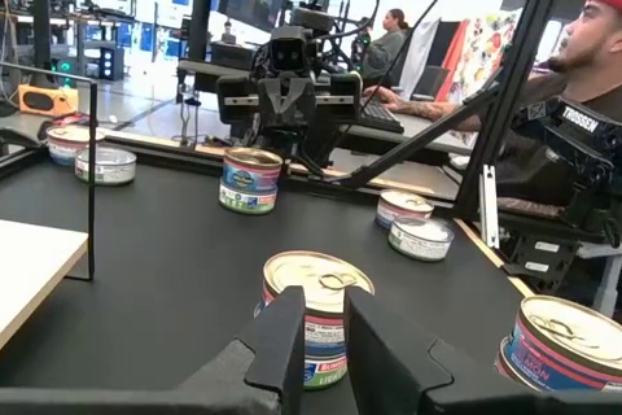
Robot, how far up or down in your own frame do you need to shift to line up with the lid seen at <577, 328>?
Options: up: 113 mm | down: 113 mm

down: 113 mm

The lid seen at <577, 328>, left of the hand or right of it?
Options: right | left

right

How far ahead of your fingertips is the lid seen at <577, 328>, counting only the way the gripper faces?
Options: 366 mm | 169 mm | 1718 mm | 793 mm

169 mm

